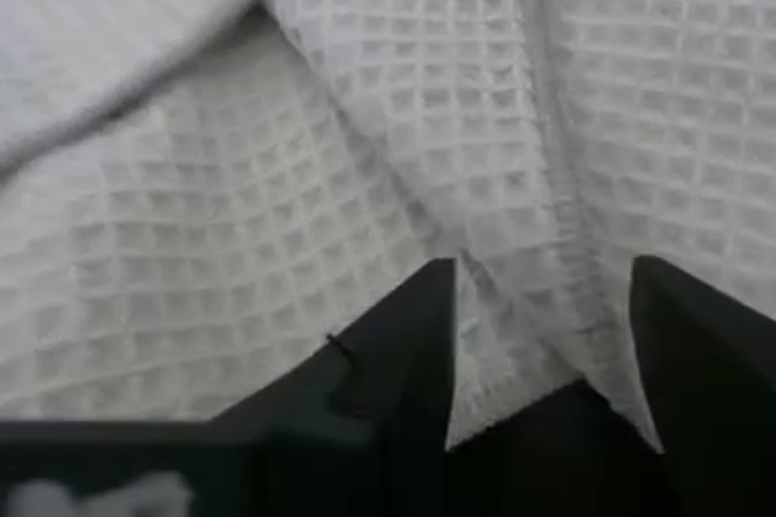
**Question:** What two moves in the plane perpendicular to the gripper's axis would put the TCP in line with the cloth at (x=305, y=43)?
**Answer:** Left 0.050 meters and up 0.029 meters.

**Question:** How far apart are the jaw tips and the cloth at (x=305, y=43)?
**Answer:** About 0.080 meters.

